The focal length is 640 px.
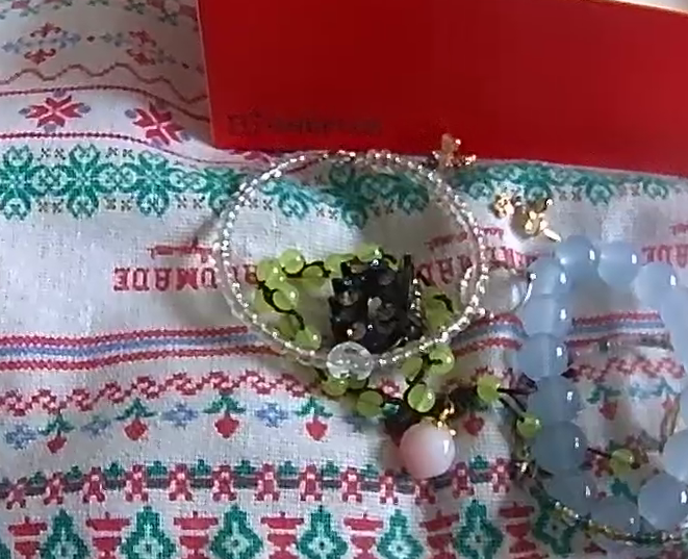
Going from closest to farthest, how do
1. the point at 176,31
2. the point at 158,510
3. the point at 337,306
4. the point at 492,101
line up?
the point at 158,510 → the point at 337,306 → the point at 492,101 → the point at 176,31

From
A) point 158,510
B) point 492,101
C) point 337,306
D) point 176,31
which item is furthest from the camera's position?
point 176,31

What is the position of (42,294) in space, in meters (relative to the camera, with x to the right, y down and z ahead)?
(-0.073, 0.003, 0.173)

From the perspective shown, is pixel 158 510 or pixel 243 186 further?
pixel 243 186

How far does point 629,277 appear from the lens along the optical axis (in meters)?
0.189

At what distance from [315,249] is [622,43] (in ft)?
0.311

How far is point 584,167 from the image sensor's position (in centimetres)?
20.6

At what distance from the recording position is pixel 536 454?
0.531 ft

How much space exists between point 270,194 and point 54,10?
0.099 m

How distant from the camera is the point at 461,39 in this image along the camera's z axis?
17.7 centimetres

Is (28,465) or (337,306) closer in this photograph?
(28,465)

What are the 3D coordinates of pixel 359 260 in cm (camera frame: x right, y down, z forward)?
(0.4, -0.5, 18.5)

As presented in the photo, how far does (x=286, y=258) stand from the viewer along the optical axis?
0.606 feet

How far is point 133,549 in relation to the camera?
141 millimetres

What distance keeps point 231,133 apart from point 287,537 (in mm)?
110

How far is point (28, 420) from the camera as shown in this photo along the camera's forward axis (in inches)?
6.23

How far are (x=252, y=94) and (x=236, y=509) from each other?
105mm

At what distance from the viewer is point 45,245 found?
0.587 feet

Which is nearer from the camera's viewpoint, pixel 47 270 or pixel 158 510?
pixel 158 510

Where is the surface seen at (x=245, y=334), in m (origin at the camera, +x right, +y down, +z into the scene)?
(-0.023, 0.013, 0.172)

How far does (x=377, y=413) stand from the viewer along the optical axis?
6.47 inches

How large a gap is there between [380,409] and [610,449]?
2.14 inches

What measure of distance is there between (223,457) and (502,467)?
2.39 inches
